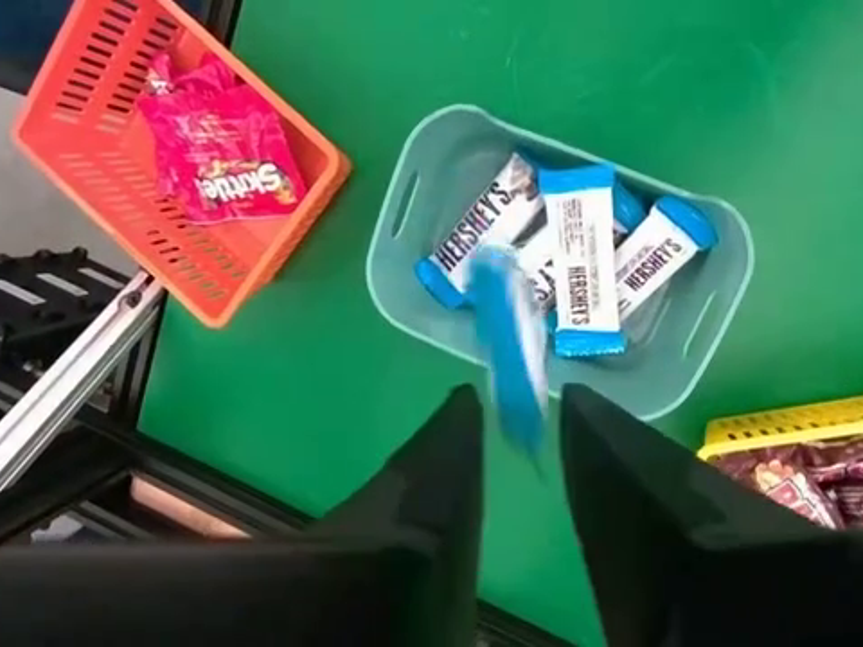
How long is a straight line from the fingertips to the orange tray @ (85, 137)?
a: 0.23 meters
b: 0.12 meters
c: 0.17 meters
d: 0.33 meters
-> d
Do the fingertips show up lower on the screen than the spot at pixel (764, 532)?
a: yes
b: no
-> b
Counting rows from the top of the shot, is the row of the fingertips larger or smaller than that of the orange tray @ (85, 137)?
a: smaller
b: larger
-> b
